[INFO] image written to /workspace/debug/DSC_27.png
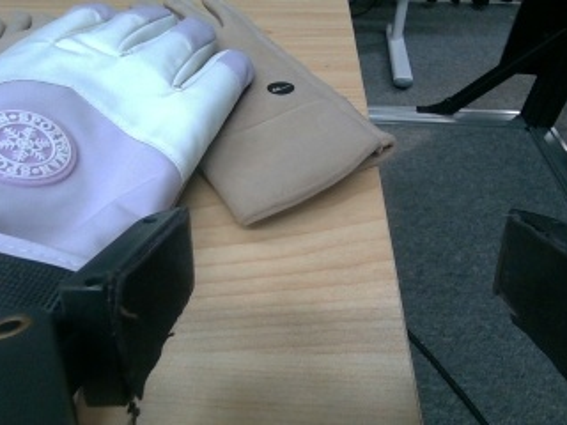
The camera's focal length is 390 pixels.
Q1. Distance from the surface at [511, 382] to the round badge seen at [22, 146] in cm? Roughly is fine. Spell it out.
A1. eighty centimetres

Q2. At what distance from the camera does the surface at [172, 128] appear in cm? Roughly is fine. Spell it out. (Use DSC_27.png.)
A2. fifteen centimetres

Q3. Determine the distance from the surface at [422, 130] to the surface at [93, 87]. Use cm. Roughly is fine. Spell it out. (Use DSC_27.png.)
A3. one hundred fourteen centimetres

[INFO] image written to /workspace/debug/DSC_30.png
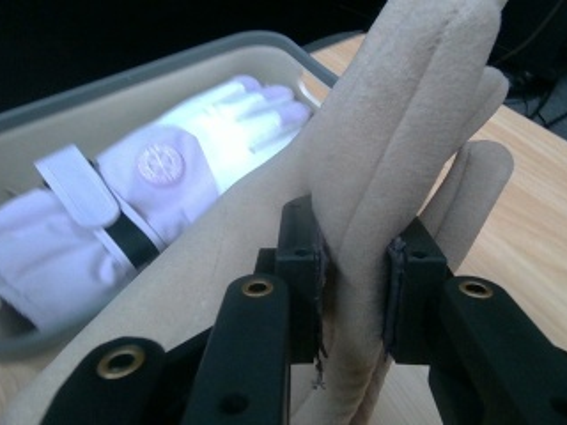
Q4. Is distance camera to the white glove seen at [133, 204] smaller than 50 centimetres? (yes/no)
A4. yes

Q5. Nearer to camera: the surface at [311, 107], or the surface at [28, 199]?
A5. the surface at [28, 199]

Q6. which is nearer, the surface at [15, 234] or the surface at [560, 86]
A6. the surface at [15, 234]

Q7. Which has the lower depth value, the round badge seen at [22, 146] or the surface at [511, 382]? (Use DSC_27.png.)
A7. the round badge seen at [22, 146]

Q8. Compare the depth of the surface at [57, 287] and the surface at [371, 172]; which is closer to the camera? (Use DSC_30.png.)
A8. the surface at [371, 172]

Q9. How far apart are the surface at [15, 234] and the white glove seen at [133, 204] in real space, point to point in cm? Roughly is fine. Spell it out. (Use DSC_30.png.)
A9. seven centimetres

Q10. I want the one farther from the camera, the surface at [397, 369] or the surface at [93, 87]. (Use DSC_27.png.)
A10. the surface at [93, 87]

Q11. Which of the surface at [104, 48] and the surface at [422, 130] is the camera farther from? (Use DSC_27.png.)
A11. the surface at [422, 130]

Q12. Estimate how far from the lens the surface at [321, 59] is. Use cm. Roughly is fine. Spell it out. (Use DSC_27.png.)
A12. twenty-six centimetres

